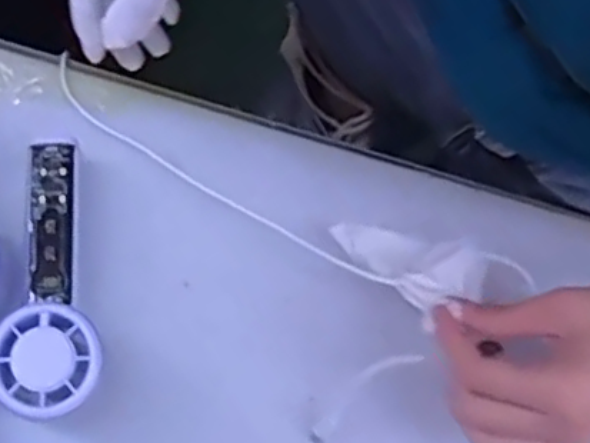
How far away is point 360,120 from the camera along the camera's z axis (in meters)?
0.68

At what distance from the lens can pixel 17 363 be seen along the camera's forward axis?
1.321 feet

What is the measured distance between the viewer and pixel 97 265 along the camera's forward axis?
48.1cm

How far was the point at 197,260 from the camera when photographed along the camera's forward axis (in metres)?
0.48

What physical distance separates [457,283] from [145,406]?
18.4cm

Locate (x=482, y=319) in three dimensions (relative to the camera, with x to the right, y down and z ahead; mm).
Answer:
(89, 47, 427)

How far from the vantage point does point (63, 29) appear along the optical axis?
2.627 ft

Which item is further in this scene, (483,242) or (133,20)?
(483,242)

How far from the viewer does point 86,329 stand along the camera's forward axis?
0.41 meters

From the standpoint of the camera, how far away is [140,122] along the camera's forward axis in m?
0.49

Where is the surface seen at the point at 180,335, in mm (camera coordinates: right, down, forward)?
(-66, 66, 479)

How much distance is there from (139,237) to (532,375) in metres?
0.22

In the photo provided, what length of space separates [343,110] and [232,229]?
0.24 metres

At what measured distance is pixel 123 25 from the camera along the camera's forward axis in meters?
0.41

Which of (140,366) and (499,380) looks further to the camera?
(140,366)

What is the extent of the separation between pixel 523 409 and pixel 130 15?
0.861ft

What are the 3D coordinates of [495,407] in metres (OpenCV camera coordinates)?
(0.091, 0.086, 0.409)

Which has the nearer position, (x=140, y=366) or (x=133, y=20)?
(x=133, y=20)

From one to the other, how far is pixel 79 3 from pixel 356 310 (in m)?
0.23

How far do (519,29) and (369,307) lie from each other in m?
0.17

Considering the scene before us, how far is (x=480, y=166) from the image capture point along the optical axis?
57.2cm
